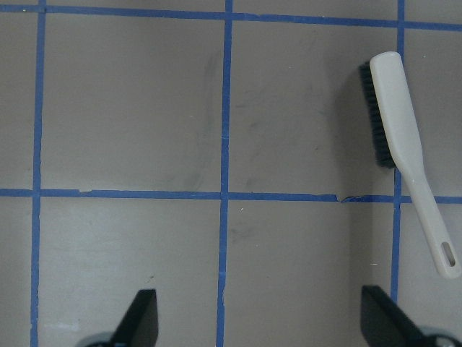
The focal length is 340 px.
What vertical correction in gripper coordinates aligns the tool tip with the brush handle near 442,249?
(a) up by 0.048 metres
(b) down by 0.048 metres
(b) down by 0.048 metres

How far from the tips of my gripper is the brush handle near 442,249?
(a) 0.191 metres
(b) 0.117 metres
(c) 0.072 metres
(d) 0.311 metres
(d) 0.311 metres

